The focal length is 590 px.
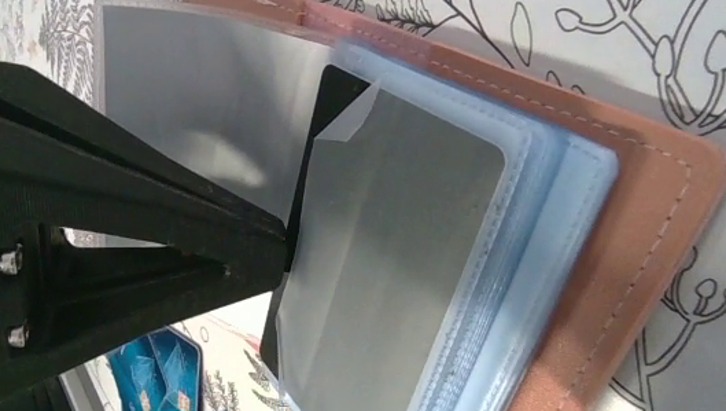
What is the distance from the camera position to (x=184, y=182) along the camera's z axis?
13.4 centimetres

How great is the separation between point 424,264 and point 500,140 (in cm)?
2.8

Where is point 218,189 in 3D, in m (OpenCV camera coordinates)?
(-0.035, -0.004, 0.140)

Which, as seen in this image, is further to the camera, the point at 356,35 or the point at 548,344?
the point at 356,35

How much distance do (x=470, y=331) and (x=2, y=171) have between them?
0.300ft

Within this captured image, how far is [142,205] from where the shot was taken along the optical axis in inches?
4.69

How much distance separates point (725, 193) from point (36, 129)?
0.419ft

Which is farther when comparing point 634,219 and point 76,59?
point 76,59

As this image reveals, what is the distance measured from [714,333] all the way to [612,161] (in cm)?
3.0

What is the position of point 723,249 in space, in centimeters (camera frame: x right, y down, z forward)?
(5.2, 0.7, 9.3)

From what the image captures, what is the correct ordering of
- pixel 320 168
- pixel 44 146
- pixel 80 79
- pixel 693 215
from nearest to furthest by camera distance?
pixel 693 215
pixel 44 146
pixel 320 168
pixel 80 79

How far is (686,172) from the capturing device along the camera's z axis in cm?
9.2

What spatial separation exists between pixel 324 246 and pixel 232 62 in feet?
0.178

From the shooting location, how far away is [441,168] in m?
0.112

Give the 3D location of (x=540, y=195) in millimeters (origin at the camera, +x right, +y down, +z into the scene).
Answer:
(29, -1, 102)

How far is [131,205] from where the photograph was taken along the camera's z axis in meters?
0.118

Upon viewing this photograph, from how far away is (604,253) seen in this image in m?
0.100

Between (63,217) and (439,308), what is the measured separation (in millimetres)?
76

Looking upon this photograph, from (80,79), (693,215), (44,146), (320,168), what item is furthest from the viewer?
(80,79)

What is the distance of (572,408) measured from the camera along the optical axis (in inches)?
4.19

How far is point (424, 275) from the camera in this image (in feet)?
0.384

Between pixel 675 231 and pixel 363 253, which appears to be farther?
pixel 363 253

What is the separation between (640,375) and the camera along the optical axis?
0.335ft
